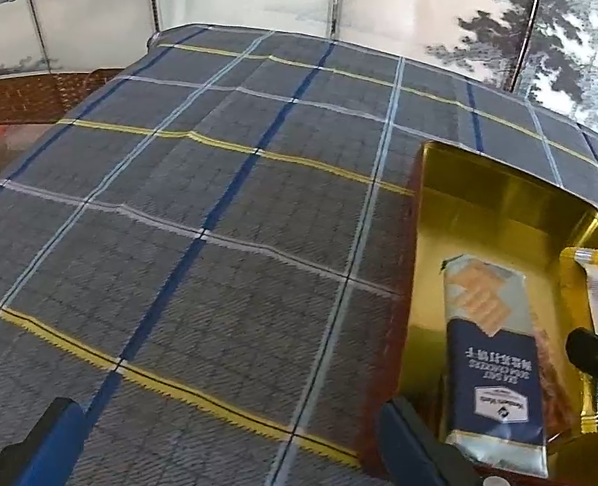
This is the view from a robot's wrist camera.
Check: the cloth at x=167, y=270 nearer than 0.6 meters to camera? Yes or no?

Yes

Could you check if the spot at pixel x=297, y=56 is closer to the camera than 1.1 meters? Yes or no?

Yes

Identify whichever of the spot at pixel x=230, y=215 and the spot at pixel x=43, y=130 lies farther from the camera.

spot at pixel x=43, y=130

